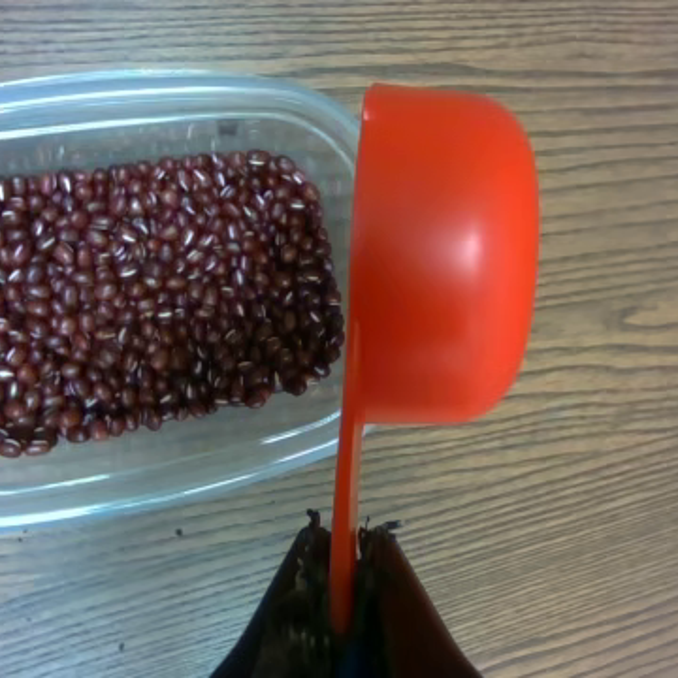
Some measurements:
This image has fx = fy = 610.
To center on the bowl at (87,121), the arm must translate left.
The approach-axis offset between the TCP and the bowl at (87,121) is 10.2cm.
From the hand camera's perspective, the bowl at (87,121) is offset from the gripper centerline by 5.6cm up.
